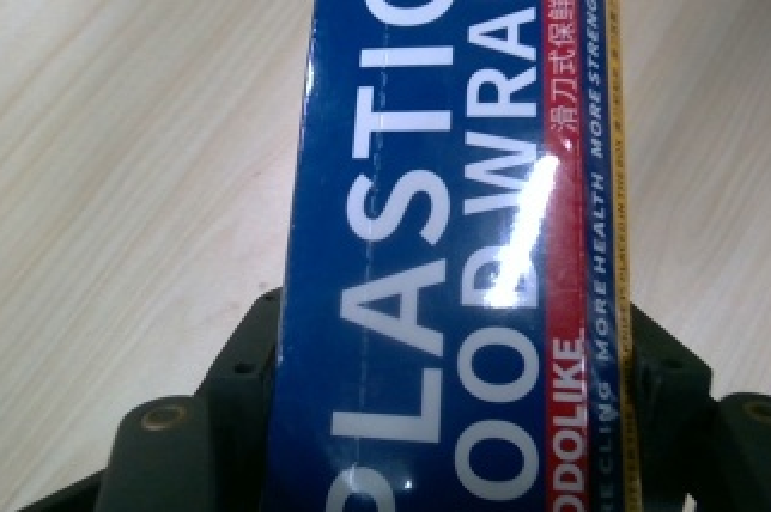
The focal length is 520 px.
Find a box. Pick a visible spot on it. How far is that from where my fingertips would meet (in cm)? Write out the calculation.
Where the fingertips would meet: at (430, 321), depth ≈ 11.4 cm
Box: at (453, 458), depth ≈ 6.9 cm
Forward = object depth - fingertip depth = 6.9 - 11.4 = -4.5 cm
Right of the fingertips ≈ -0.1 cm
Down from the fingertips ≈ 1.5 cm
Straight-line distance = √(forward² + right² + down²) = √((-4.5)² + (-0.1)² + 1.5²) = 4.7 cm
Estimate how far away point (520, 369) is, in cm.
7.0
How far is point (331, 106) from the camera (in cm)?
8.3
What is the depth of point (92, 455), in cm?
21.9
